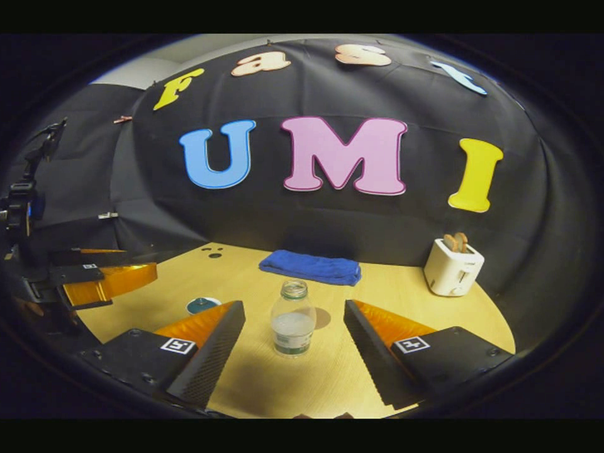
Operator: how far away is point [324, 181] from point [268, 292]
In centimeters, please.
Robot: 37.9
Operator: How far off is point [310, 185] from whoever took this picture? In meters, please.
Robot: 0.573
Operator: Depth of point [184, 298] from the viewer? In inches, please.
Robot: 16.3
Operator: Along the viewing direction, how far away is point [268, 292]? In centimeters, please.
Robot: 47.6
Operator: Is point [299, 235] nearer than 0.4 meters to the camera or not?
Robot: No.
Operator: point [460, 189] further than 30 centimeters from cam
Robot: Yes.
